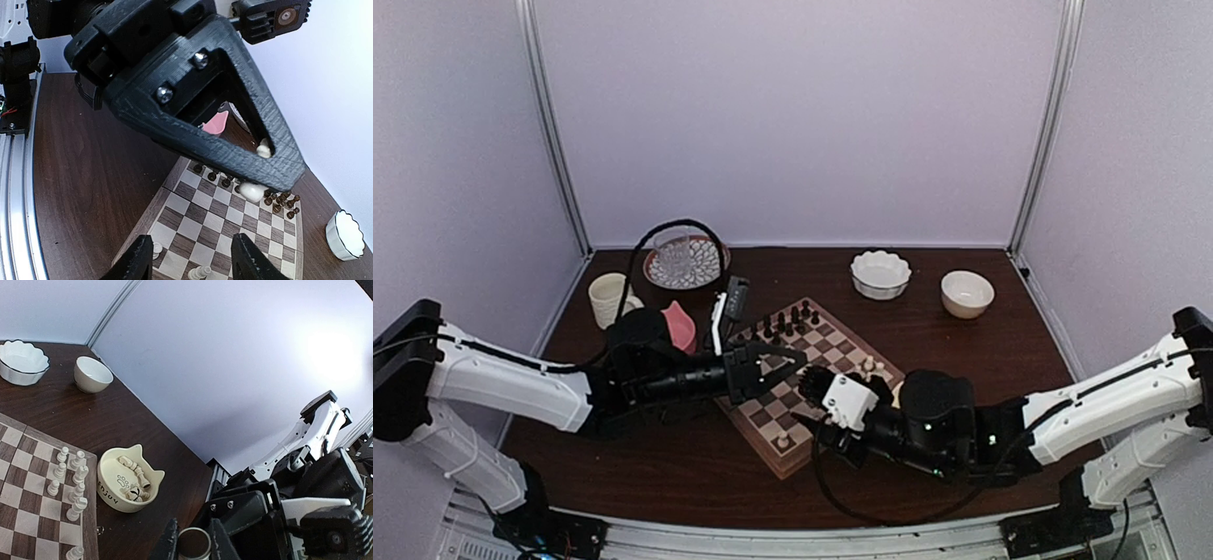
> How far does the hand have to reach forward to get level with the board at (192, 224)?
0.132 meters
